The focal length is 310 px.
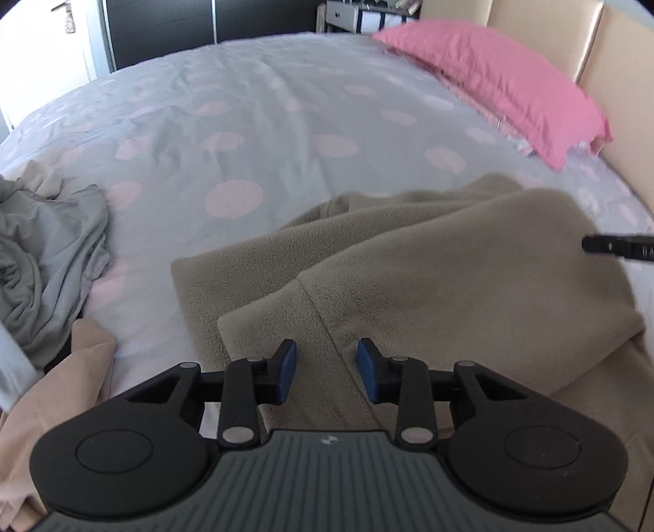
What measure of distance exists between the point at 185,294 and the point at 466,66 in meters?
0.867

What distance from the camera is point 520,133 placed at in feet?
1.767

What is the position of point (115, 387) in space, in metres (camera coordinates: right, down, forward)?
(-0.181, 0.096, 0.198)

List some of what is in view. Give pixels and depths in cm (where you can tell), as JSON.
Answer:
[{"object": "pink pillow", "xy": [502, 85], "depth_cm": 56.4}, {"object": "cream headboard", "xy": [572, 37]}, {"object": "peach-coloured cloth", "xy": [49, 401]}, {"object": "spotted grey bedsheet", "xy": [266, 122], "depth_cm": 47.2}]

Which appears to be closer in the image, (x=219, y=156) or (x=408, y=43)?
(x=219, y=156)

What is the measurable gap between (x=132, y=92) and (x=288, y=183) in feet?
2.145

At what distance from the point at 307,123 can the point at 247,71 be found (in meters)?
0.374

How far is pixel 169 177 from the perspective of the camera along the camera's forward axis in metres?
0.369

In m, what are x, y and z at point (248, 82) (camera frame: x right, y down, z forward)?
(-0.191, -0.448, 0.596)

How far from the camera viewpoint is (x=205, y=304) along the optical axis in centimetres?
19.2

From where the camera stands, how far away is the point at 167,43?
1.345 m

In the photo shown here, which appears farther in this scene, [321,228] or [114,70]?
[114,70]

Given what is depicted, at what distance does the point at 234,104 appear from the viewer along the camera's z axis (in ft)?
1.700

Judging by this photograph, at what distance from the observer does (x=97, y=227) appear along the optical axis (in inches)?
10.81

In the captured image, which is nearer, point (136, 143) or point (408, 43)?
point (136, 143)

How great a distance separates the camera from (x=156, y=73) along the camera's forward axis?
2.251ft

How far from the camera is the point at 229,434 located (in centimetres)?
5.9

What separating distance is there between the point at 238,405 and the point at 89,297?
28.5cm
